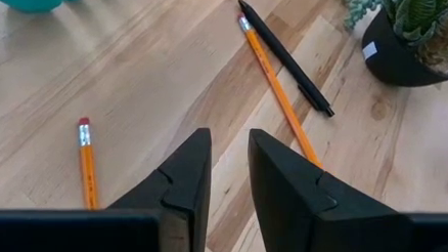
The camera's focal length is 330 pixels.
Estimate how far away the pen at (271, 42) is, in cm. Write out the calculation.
True span ≈ 14.8 cm
Endpoints: (238, 1), (329, 115)
Span in pixels = √((329 - 238)² + (115 - 1)²) = 146 px
Distance = focal length × true span / span in pixels = 330 × 14.8 / 146 = 33.5 cm
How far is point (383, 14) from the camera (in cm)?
34.7
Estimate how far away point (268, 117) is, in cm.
29.8
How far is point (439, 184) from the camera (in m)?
0.34
